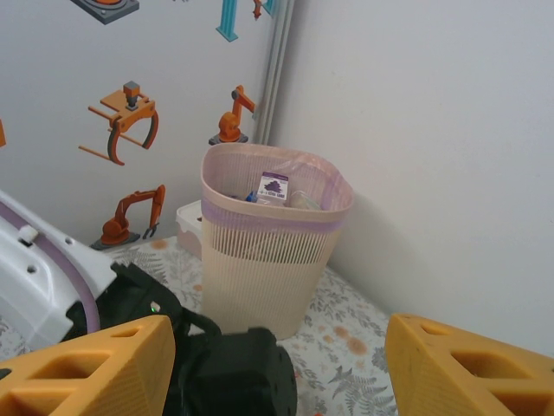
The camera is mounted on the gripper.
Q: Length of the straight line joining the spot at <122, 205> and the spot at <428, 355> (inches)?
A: 33.9
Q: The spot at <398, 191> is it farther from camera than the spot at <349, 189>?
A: Yes.
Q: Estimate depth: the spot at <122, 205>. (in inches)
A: 32.6
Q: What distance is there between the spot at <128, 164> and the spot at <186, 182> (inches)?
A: 6.5
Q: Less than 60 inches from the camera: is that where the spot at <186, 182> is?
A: Yes.
